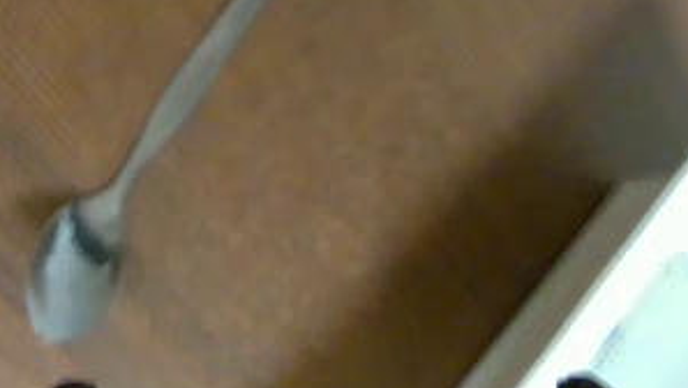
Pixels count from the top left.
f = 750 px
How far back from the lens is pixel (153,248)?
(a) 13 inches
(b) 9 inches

b

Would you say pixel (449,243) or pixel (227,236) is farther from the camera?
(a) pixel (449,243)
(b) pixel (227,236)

a

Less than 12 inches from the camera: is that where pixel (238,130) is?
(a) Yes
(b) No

a

